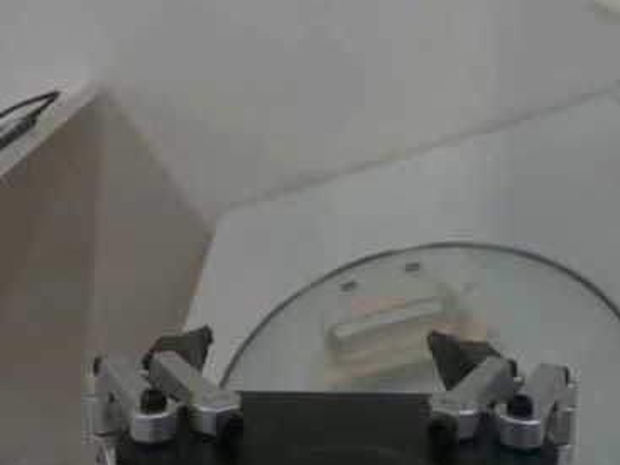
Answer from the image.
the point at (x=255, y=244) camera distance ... 0.61 m
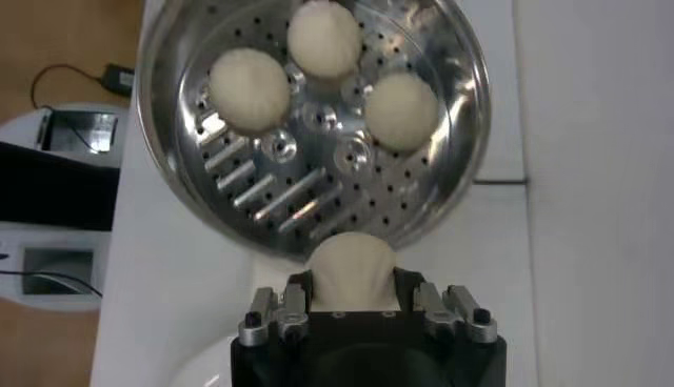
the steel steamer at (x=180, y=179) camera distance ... 0.28 m
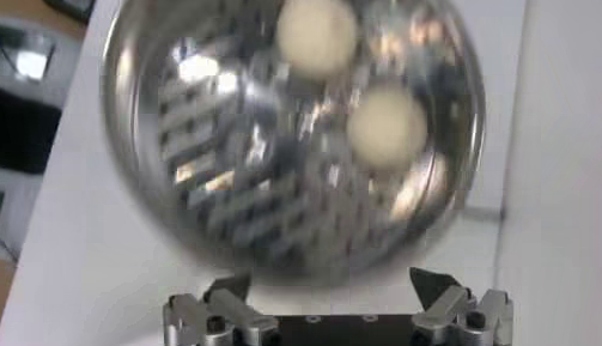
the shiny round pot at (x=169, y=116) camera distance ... 0.35 m
